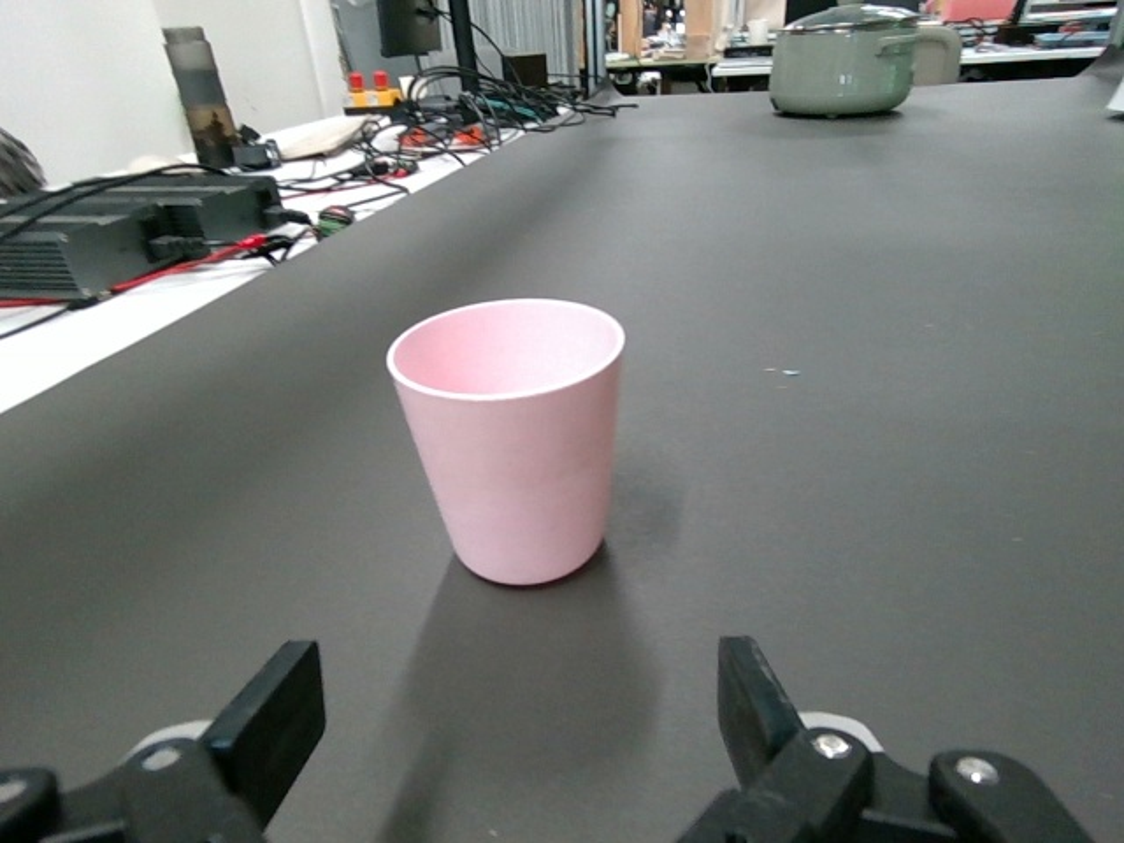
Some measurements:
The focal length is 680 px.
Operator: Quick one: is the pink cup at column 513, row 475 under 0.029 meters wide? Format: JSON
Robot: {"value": false}
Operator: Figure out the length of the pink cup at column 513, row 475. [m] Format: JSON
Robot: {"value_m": 0.101}
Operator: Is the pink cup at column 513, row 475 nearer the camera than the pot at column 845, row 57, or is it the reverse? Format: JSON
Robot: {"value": "pink cup"}
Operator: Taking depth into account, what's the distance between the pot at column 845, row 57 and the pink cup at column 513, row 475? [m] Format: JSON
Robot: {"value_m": 1.220}
